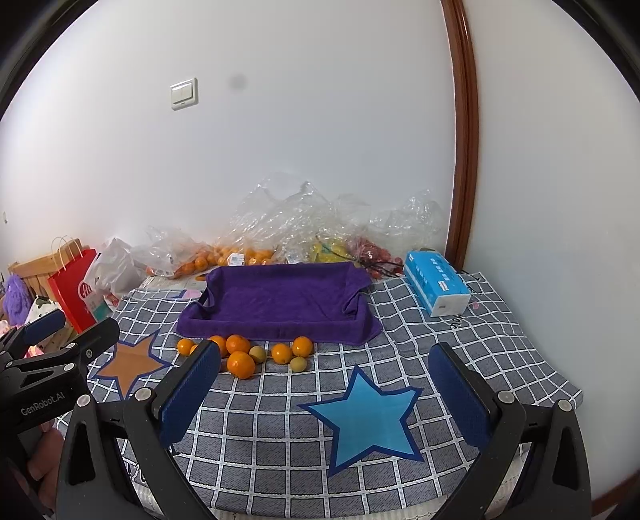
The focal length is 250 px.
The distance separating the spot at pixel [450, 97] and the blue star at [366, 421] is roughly 797 mm.
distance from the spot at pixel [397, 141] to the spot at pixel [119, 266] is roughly 911 mm
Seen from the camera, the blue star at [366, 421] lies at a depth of 273 mm.
